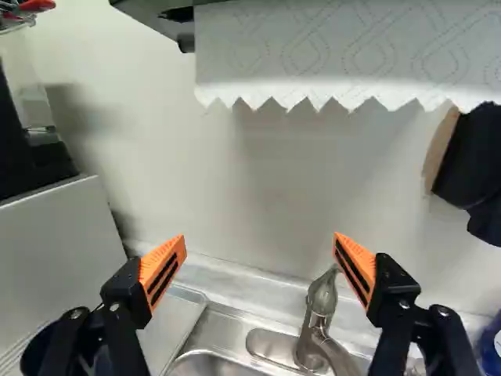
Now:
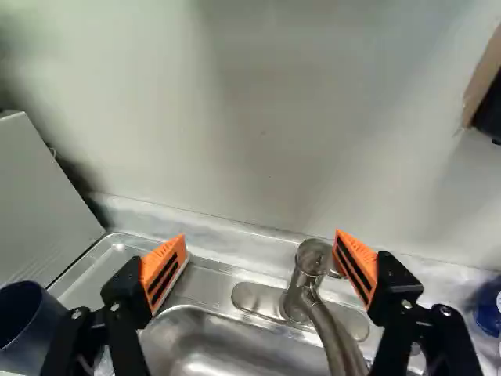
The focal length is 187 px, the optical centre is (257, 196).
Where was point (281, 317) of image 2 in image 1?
[294, 365]
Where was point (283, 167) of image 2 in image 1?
[294, 220]
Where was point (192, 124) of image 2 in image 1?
[224, 187]
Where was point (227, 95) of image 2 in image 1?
[252, 169]
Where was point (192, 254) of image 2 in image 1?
[210, 300]
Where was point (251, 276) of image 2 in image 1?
[264, 322]
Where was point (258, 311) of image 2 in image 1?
[272, 358]
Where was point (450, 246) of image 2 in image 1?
[446, 293]
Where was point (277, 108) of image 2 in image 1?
[288, 178]
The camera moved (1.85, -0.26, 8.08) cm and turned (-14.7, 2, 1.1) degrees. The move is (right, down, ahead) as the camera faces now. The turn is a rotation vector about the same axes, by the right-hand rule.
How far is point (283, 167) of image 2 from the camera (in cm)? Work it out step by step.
In image 1: (294, 220)
Lens distortion: small
Without the rotation = (294, 220) rotated by (14.7, -2, -1.1) degrees = (287, 171)
Shift in x = 287 − 283 = 4 px, too small to triangulate
Estimated depth ≈ 30.8 cm
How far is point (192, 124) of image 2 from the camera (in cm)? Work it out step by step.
In image 1: (224, 187)
Lens distortion: small
Without the rotation = (224, 187) rotated by (14.7, -2, -1.1) degrees = (215, 138)
Shift in x = 215 − 192 = 23 px
Pixels from centre = 215 − 257 = -42 px
Depth = (focal length × move right − pixels from centre × move ahead) ÷ shift = (187 × 1.85 − (-42) × 8.08) ÷ 23 = (345.95 − (-339.36)) ÷ 23 = 685.31 ÷ 23 = 29.8 cm
